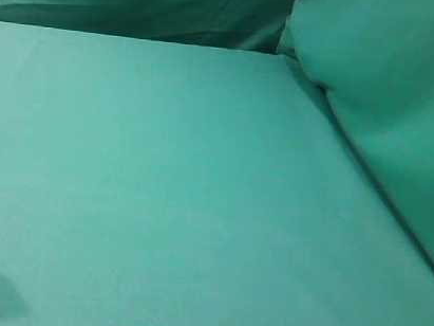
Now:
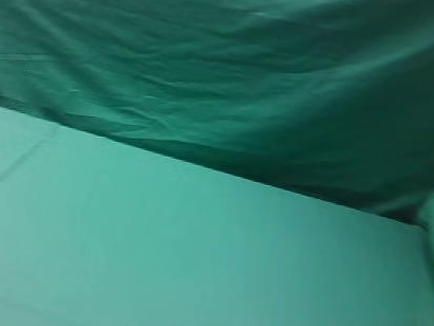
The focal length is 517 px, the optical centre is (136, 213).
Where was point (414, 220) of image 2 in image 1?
[277, 49]
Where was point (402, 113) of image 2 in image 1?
out of view
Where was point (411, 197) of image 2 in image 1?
[270, 27]
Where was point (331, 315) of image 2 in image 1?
[212, 130]
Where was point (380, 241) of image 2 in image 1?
[248, 67]
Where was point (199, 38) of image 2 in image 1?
out of view
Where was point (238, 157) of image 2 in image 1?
[87, 13]
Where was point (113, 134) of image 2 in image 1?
out of view
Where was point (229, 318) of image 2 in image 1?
[103, 147]
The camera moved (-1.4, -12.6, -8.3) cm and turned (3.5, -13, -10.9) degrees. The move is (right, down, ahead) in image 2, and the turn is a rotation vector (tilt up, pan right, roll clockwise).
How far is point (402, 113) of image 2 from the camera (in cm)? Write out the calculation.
Match in image 1: out of view, so can't triangulate
Depth: about 64.9 cm
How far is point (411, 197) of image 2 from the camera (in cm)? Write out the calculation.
Match in image 1: (270, 27)
Lens distortion: small
Corrected for the turn = (270, 27) rotated by (-3.5, 13, 10.9) degrees = (435, 88)
Parallax in y = 88 - 197 = -109 px
Pixels from centre = 88 - 213 = -125 px
Depth = (focal length * move down - pixels from centre * move ahead) / parallax = (517 * (-12.6) - (-125) * (-8.3)) / (-109) = (-6514.2 - 1037.5) / (-109) = -7551.7 / (-109) = 69.3 cm
